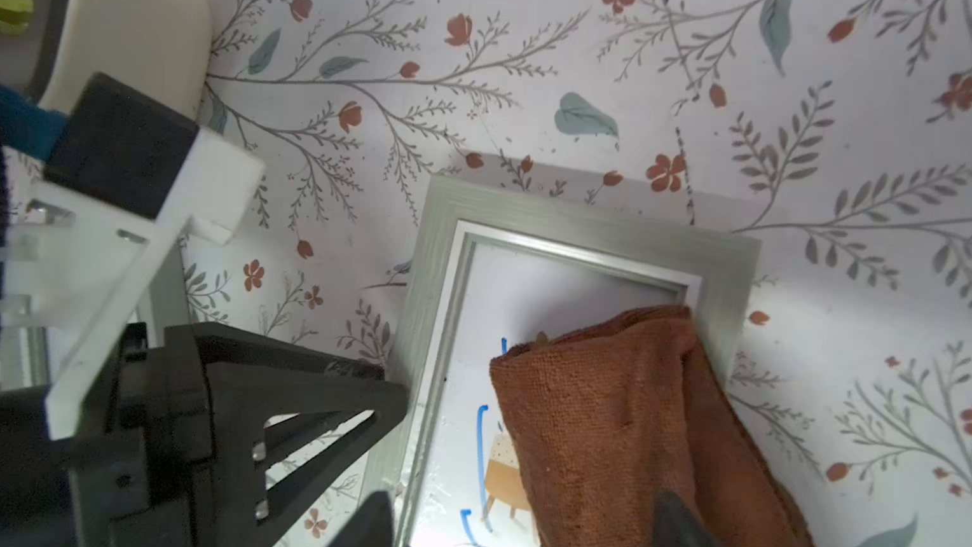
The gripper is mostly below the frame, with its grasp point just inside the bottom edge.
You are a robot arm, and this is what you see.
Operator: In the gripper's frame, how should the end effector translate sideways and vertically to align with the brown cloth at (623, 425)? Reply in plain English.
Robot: In the tool frame, pointing the fingers straight at the brown cloth at (623, 425) calls for a shift of 3.7 cm to the right and 3.0 cm down.
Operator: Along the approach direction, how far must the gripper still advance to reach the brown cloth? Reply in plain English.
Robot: The along-axis distance from the fingertips to the brown cloth works out to 5.8 cm.
